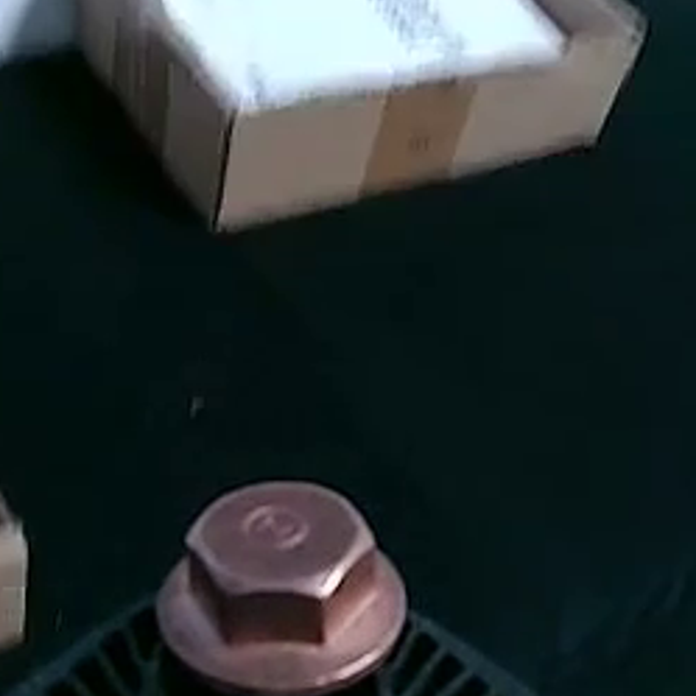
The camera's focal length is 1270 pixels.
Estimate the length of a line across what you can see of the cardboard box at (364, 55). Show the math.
True span ≈ 19.7 cm
Endpoints: (106, 81), (640, 29)
Span in the image = √((640 - 106)² + (81 - 29)²) = 537 px
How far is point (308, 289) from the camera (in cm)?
41.0
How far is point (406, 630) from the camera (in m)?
0.11
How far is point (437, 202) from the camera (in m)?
0.46
